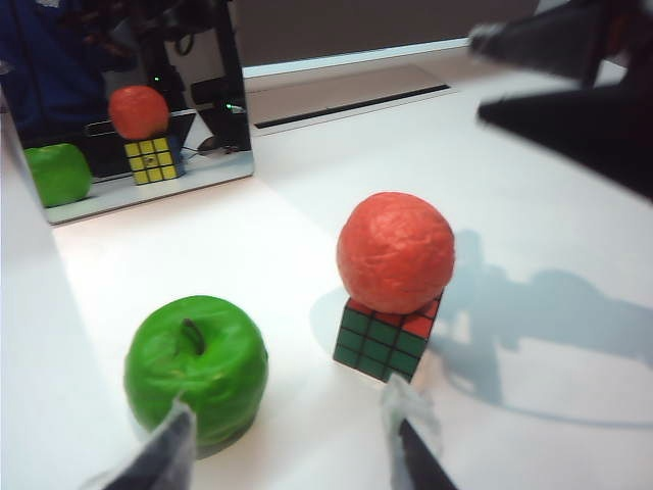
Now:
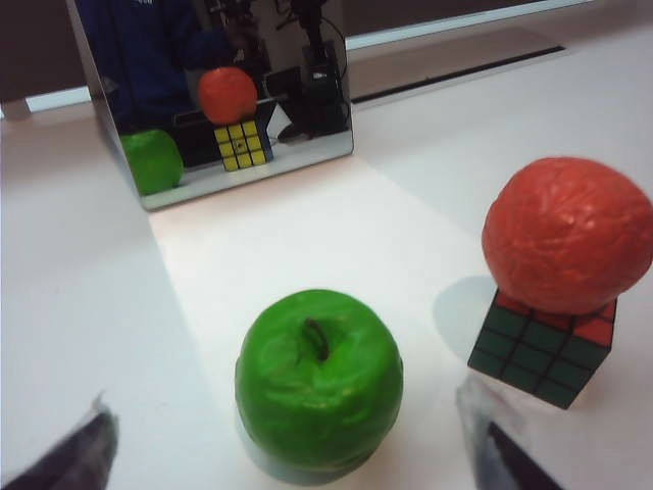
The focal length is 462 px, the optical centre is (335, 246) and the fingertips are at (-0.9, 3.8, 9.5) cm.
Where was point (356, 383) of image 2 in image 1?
[224, 369]
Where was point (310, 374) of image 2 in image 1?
[185, 363]
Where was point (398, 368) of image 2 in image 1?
[262, 357]
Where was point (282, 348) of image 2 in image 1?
[162, 344]
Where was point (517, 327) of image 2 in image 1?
[364, 325]
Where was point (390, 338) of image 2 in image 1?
[258, 334]
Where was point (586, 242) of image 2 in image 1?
[397, 258]
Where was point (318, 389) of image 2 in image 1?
[191, 375]
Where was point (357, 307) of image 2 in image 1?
[231, 310]
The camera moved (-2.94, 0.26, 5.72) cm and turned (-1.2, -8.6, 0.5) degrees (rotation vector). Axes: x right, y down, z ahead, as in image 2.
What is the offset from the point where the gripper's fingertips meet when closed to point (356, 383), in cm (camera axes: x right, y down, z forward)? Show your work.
Same point in image 1: (224, 369)
Lens distortion: small
With the camera's turn undone = (224, 369) rotated by (1.2, 8.6, -0.5) degrees = (297, 357)
Disparity in x = 297 - 356 = -59 px
Pixels from centre = 297 - 335 = -38 px
Depth = (focal length · move right - pixels from centre · move ahead) / disparity = (462 · (-2.94) - (-38) · 5.72) / (-59) = (-1358.28 - (-217.36)) / (-59) = -1140.92 / (-59) = 19.3 cm
Right of the camera = (x - centre x) · depth / focal length = (356 - 335) · 19.3 / 462 = 0.9 cm
Down from the camera = (y - centre y) · depth / focal length = (383 - 246) · 19.3 / 462 = 5.7 cm
Offset = (right, down, depth) - fingertips = (0.9, 5.7, 19.3) - (-0.9, 3.8, 9.5) = (1.8, 1.9, 9.8) cm
If I closed now, would that point be between the fingertips? no
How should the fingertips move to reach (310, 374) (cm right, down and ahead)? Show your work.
Same point in image 1: (185, 363)
Lens distortion: small
With the camera's turn undone = (185, 363) rotated by (1.2, 8.6, -0.5) degrees = (260, 350)
Disparity in x = 260 - 310 = -50 px
Pixels from centre = 260 - 335 = -75 px
Depth = (focal length · move right - pixels from centre · move ahead) / disparity = (462 · (-2.94) - (-75) · 5.72) / (-50) = (-1358.28 - (-429)) / (-50) = -929.28 / (-50) = 18.6 cm
Right of the camera = (x - centre x) · depth / focal length = (310 - 335) · 18.6 / 462 = -1.0 cm
Down from the camera = (y - centre y) · depth / focal length = (374 - 246) · 18.6 / 462 = 5.2 cm
Offset = (right, down, depth) - fingertips = (-1.0, 5.2, 18.6) - (-0.9, 3.8, 9.5) = (-0.1, 1.4, 9.1) cm
If I closed now, would that point be between the fingertips? no
